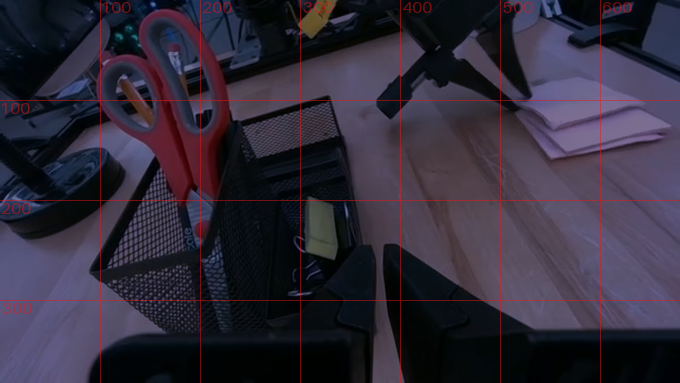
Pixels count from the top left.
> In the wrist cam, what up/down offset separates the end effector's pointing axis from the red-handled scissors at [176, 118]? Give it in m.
up by 0.031 meters
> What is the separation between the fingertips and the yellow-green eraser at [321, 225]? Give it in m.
0.118 meters
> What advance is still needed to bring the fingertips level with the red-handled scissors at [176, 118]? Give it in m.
0.088 meters
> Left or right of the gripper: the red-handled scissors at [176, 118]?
left
